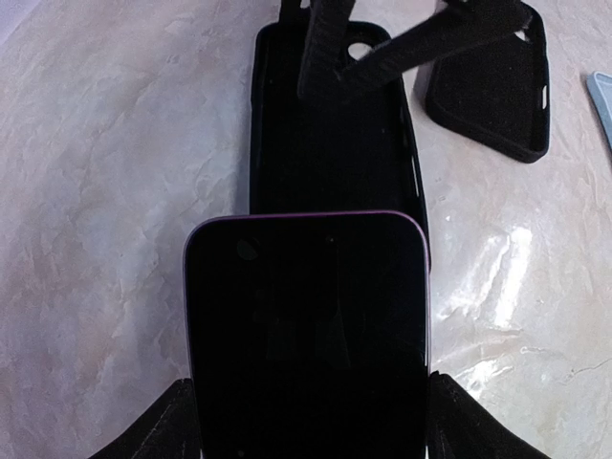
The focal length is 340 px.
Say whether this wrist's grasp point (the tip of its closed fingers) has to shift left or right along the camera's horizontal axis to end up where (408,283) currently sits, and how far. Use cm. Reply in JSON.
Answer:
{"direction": "right", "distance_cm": 2.8}

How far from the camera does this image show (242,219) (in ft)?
0.31

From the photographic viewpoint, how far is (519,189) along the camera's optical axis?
0.16 meters

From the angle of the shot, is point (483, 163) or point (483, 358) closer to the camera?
point (483, 358)

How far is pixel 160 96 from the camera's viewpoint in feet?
0.55

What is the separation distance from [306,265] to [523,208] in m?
0.13

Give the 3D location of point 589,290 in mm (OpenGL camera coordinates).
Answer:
(160, -34, -142)

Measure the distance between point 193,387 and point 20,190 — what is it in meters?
0.17

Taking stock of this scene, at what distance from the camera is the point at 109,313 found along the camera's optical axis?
0.14 metres

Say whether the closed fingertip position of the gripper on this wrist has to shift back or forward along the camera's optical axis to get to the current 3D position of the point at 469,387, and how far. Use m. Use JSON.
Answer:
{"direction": "forward", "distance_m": 0.038}

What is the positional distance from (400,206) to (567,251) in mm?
104

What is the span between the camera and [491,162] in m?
0.16

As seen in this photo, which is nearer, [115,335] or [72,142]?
[115,335]

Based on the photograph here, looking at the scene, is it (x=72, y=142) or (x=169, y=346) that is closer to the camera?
(x=169, y=346)

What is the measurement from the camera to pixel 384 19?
18.4 centimetres

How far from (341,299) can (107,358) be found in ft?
0.39

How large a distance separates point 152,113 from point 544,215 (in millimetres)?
222

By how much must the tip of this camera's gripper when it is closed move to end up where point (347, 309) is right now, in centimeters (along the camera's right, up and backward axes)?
(1.0, 2.8, 0.0)

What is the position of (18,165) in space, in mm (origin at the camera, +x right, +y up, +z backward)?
(-185, 41, -159)

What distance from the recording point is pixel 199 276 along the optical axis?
0.09m

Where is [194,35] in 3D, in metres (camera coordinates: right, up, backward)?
(-0.070, 0.122, -0.180)

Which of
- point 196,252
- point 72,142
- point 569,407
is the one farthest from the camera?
point 72,142

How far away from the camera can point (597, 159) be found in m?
0.16

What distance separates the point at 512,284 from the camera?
14.4 centimetres

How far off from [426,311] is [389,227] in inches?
1.07

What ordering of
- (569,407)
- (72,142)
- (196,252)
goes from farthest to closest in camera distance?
(72,142), (569,407), (196,252)

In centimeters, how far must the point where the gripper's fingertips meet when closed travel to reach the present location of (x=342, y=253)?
4.5
